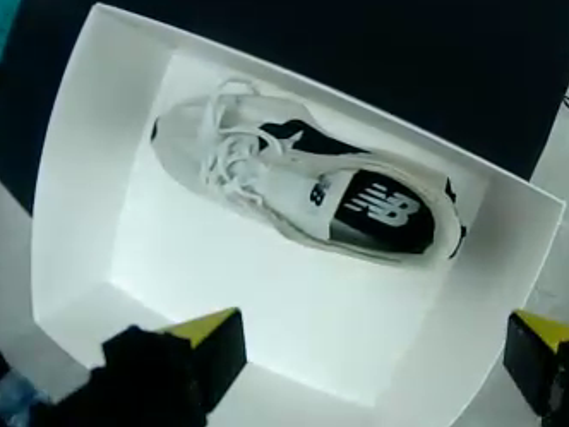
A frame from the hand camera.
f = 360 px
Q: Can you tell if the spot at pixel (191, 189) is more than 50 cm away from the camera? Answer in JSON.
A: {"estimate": false}
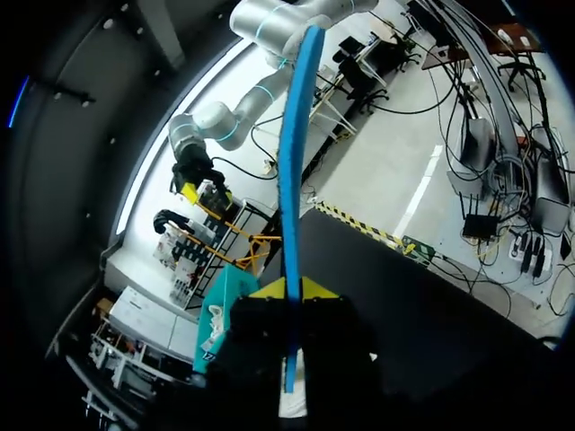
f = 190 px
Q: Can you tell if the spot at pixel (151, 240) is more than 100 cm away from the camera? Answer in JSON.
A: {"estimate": true}
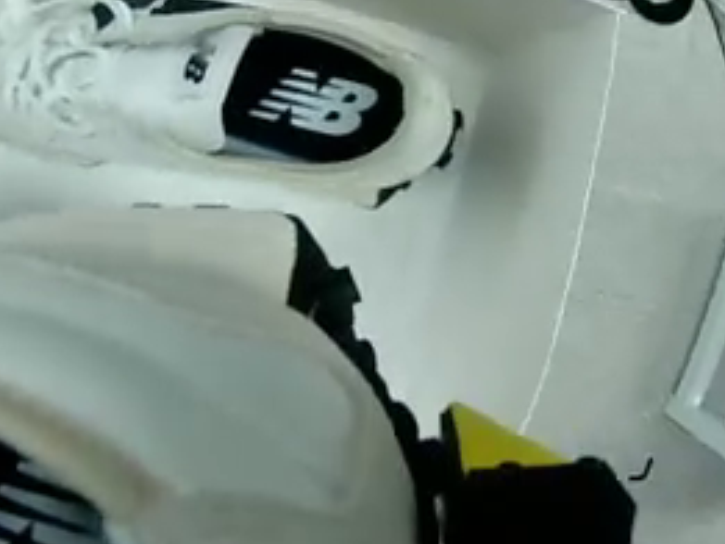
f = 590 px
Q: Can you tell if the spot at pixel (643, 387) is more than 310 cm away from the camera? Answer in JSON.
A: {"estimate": false}
